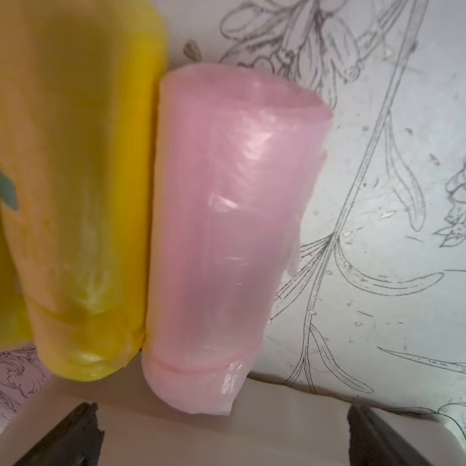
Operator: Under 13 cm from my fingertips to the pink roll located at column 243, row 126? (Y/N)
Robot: Y
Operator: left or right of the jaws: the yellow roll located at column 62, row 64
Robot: Left
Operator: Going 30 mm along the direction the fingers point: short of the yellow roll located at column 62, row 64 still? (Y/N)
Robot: N
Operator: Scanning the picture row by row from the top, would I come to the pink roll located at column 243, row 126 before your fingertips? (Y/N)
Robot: Y
